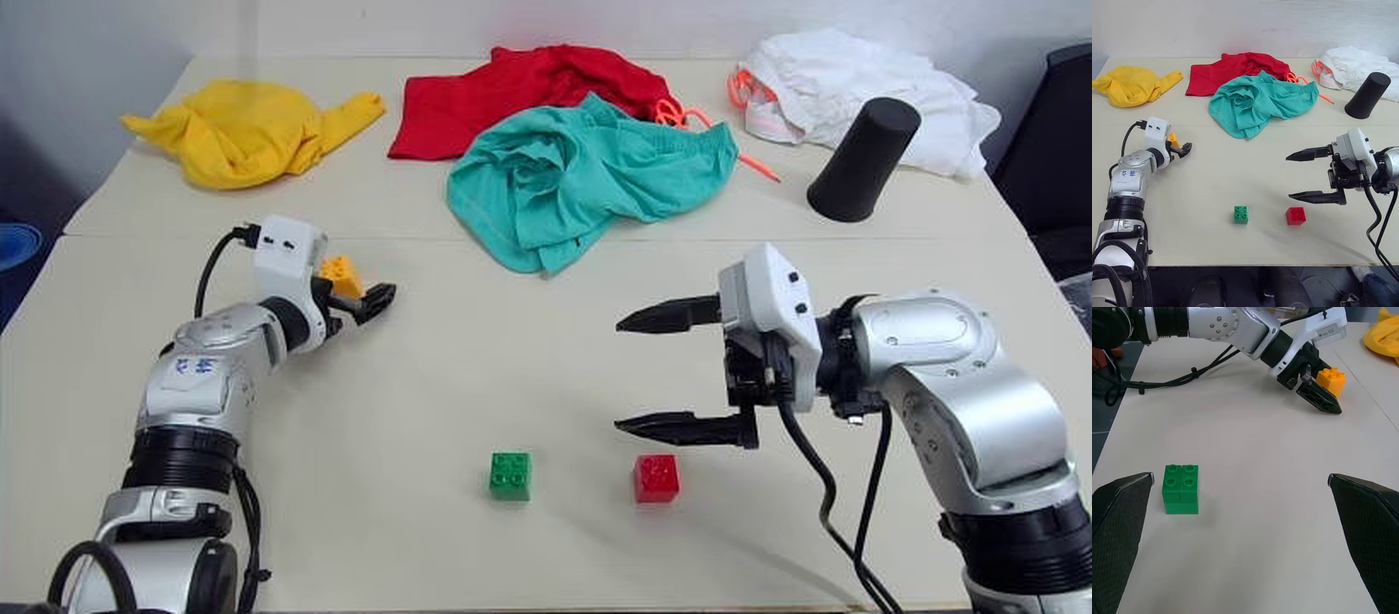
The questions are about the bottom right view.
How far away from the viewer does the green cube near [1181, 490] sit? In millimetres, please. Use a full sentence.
In camera coordinates, the green cube near [1181, 490] has a depth of 213 millimetres.

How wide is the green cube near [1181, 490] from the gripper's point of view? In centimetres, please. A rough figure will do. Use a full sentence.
To grasp the green cube near [1181, 490], the gripper must open about 3 centimetres.

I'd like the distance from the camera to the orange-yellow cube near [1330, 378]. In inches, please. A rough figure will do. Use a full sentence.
Relative to the camera, the orange-yellow cube near [1330, 378] sits at a depth of 14 inches.

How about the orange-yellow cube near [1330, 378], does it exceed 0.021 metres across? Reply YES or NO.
YES

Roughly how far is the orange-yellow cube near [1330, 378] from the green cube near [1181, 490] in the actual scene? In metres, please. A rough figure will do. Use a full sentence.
The 3D distance between the orange-yellow cube near [1330, 378] and the green cube near [1181, 490] comes to 0.27 metres.

